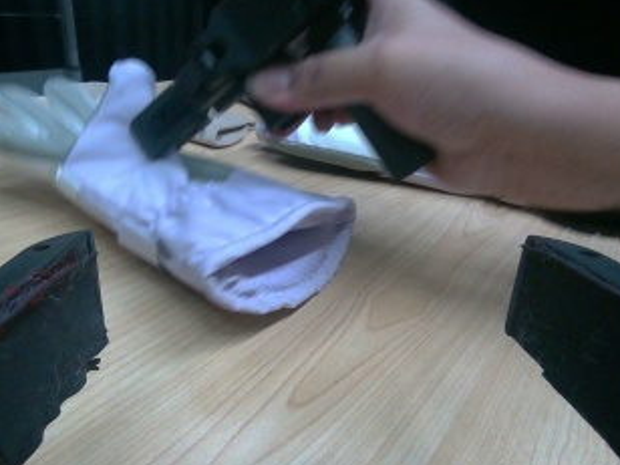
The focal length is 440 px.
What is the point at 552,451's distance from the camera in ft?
0.528

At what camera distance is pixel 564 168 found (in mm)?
177

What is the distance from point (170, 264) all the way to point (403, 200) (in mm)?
203

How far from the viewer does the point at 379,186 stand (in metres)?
0.355

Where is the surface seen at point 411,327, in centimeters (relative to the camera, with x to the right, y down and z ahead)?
(4.7, 4.4, 20.9)

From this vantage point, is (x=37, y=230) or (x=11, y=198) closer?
(x=37, y=230)

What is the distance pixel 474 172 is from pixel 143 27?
128.9 cm

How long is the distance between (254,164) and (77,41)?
1058 millimetres

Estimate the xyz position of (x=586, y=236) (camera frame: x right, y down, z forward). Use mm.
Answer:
(190, 3, 323)

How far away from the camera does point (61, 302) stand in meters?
0.073

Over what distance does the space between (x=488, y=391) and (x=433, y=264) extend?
0.092 meters

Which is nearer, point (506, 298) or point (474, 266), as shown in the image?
point (506, 298)

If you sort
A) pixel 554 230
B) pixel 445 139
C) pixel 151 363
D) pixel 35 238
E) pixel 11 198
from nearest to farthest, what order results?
pixel 151 363 → pixel 445 139 → pixel 35 238 → pixel 11 198 → pixel 554 230

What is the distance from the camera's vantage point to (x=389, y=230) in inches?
11.46

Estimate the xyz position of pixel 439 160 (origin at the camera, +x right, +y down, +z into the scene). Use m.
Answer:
(0.058, -0.033, 0.204)

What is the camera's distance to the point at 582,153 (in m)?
0.170

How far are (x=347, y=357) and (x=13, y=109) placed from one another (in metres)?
0.250

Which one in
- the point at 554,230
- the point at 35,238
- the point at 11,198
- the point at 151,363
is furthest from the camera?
the point at 554,230

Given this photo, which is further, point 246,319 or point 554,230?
point 554,230

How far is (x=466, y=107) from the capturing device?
0.174 meters

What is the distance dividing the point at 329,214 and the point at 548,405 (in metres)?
0.120

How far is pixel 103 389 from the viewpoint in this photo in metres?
0.151

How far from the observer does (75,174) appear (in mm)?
221
